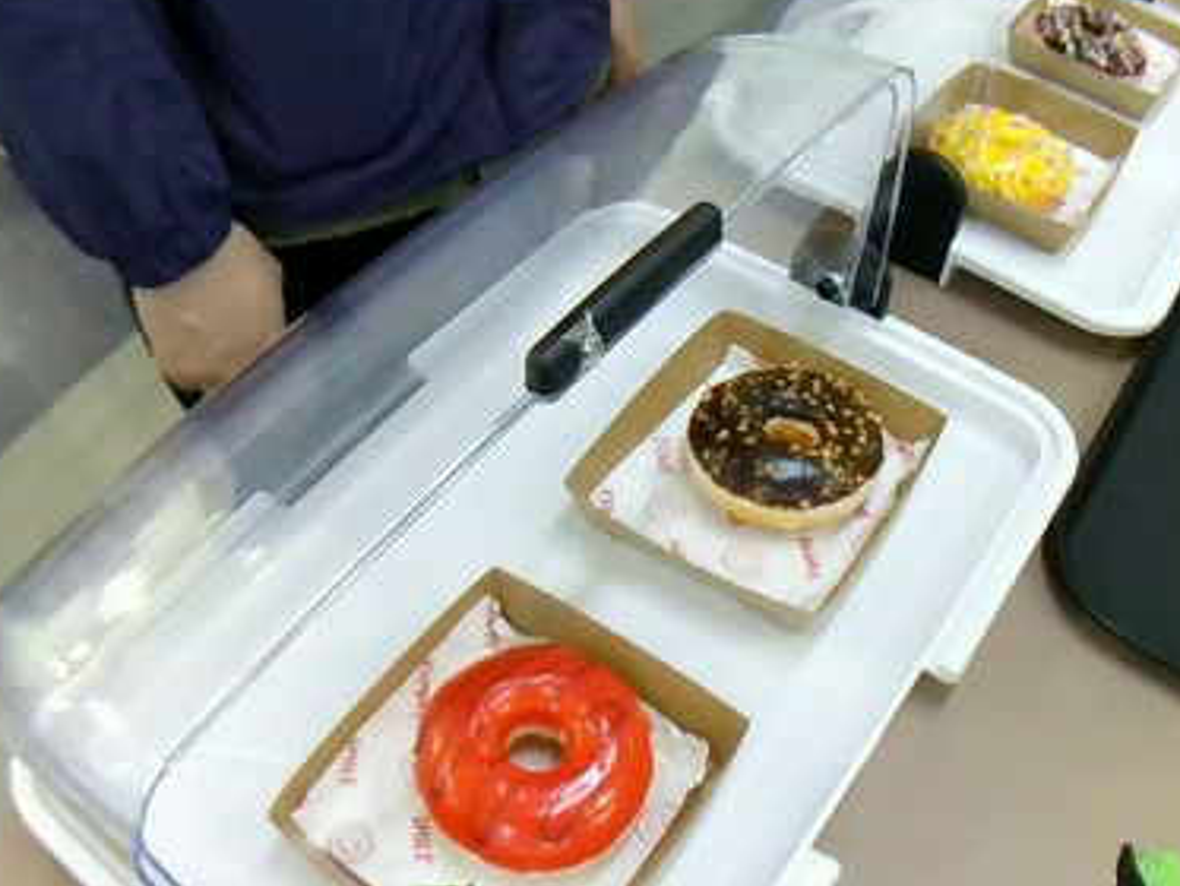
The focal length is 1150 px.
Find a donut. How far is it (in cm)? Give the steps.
Position in the image: (517, 817)
Edges: (416, 757), (650, 757)
Span in pixels = 650 − 416 = 234 px
Real span ≈ 8.9 cm
Distance = focal length × real span / span in pixels = 1150 × 8.9 / 234 = 43.7 cm
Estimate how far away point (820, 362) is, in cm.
57.0
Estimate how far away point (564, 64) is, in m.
0.673
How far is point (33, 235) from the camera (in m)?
1.877
